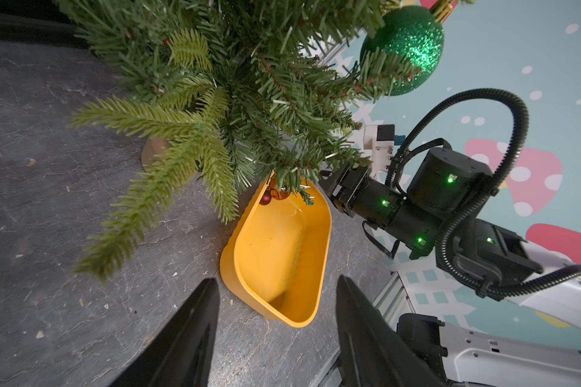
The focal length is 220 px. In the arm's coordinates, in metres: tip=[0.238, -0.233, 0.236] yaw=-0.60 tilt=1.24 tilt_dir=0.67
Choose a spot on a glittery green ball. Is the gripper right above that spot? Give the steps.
Glittery green ball: at (410, 36)
Going straight down, the gripper lands at: (135, 344)
Offset right in the image ≈ 0.037 m
Offset up in the image ≈ 0.148 m
Image right, in the arm's axes = (cos(yaw), sin(yaw)) = (cos(-0.60), sin(-0.60)) = (0.825, -0.565)
Image up, in the arm's axes = (-sin(yaw), cos(yaw)) = (0.565, 0.825)
Move = offset right × image right + offset up × image up = 0.037 × (0.825, -0.565) + 0.148 × (0.565, 0.825) = (0.114, 0.101) m
Goal = tip + move = (0.238, -0.233) + (0.114, 0.101) = (0.352, -0.132) m
Length of the move = √(0.114² + 0.101²) = 0.152 m
Lined up (within 0.02 m)? 0.152 ≥ 0.02, so no
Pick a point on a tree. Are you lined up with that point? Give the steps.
Tree: at (244, 104)
Going straight down, the gripper lands at: (135, 344)
Offset right in the image ≈ -0.023 m (measured in the arm's xy plane; from this camera angle, the point appears right of the landing spot)
Offset up in the image ≈ 0.137 m
Image right, in the arm's axes = (cos(yaw), sin(yaw)) = (cos(-0.60), sin(-0.60)) = (0.825, -0.565)
Image up, in the arm's axes = (-sin(yaw), cos(yaw)) = (0.565, 0.825)
Move = offset right × image right + offset up × image up = -0.023 × (0.825, -0.565) + 0.137 × (0.565, 0.825) = (0.058, 0.126) m
Goal = tip + move = (0.238, -0.233) + (0.058, 0.126) = (0.296, -0.107) m
Length of the move = √(0.058² + 0.126²) = 0.139 m
Lined up (within 0.02 m)? 0.139 ≥ 0.02, so no
